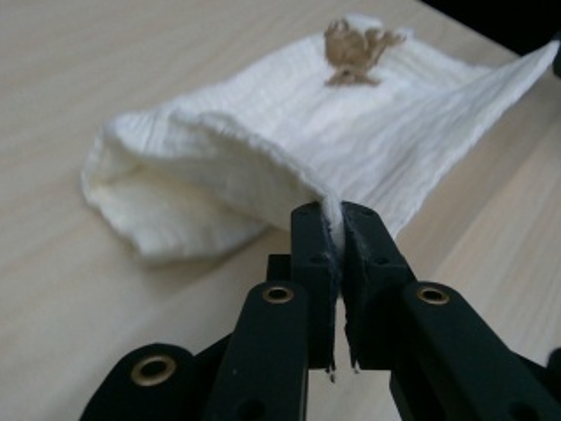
The spot at (69, 288) lies at roughly 17.8cm from the camera.
Going straight from the spot at (35, 104) to the spot at (260, 83) covers 14.0cm.
In this image, the spot at (489, 204) is behind the spot at (116, 390) by roughly 18.3cm.
The direct distance between the spot at (106, 186) and the spot at (116, 390) works out to 16.7cm.
